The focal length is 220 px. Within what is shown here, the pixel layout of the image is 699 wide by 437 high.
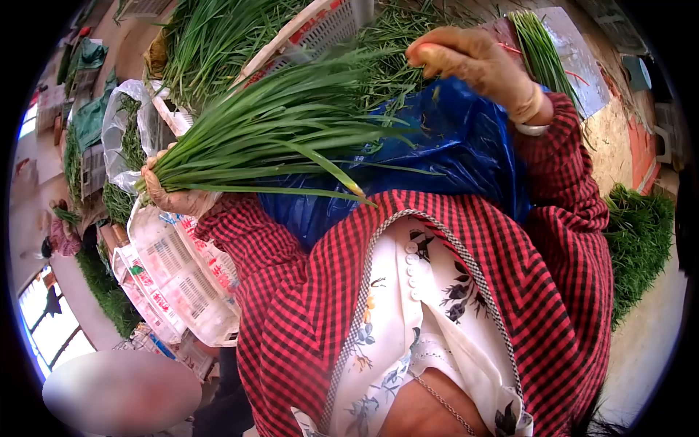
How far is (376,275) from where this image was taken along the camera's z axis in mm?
203

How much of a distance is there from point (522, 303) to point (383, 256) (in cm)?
13.7

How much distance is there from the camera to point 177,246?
2.874 ft

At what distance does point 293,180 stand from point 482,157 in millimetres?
320

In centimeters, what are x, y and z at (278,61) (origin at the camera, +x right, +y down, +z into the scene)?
(-17.6, -38.0, 40.9)

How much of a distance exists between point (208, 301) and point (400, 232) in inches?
44.02

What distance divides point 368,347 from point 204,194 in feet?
0.941

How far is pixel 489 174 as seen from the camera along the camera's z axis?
30.8 cm

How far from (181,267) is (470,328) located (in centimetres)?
118.3

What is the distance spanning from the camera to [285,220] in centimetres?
38.6

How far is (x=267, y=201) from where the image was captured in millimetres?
368

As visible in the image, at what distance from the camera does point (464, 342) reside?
0.128 meters

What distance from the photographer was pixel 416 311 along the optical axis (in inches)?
6.76

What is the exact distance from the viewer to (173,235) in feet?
2.830

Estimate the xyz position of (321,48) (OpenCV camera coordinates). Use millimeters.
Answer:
(-90, -505, 506)

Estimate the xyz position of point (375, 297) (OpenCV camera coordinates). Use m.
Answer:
(0.021, 0.068, 0.191)

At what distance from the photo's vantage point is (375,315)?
0.598 feet
